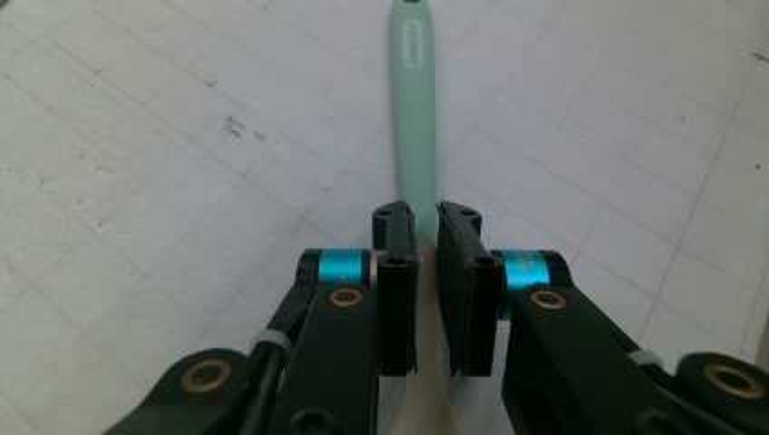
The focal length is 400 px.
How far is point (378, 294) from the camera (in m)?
0.075
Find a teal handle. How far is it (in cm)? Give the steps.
Pixel: (412, 58)
Opposite edges: (393, 121), (433, 121)
Size in the image = 433 - 393 = 40 px
Actual size ~ 1.3 cm
Distance from the camera = focal length * actual size / size in the image = 400 * 1.3 / 40 = 13.0 cm
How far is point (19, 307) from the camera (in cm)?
10.6
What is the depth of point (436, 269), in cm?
9.4
